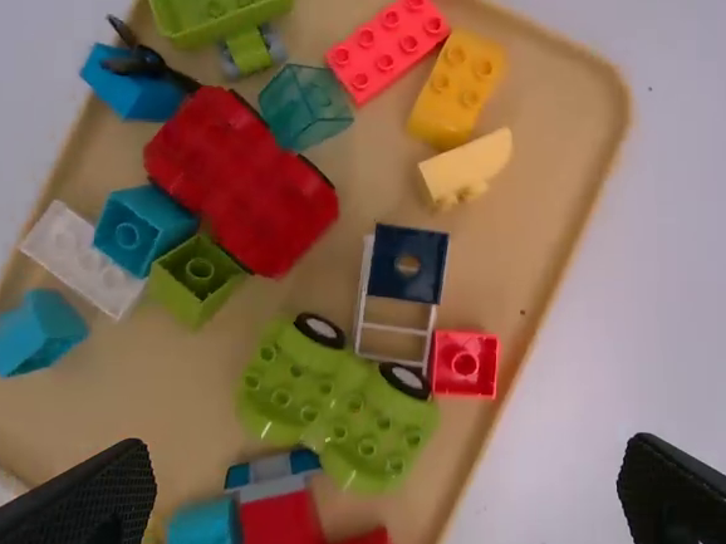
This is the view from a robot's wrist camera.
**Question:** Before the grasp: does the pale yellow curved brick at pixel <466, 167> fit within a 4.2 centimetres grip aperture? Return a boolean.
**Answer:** true

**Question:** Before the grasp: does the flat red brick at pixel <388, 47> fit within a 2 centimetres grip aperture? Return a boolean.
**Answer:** false

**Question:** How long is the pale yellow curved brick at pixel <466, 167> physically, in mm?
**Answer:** 47 millimetres

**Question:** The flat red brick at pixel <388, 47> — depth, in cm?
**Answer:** 25.5 centimetres

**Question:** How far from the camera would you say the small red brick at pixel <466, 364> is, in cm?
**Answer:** 24.5 centimetres

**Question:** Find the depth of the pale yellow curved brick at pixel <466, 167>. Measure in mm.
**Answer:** 238 millimetres

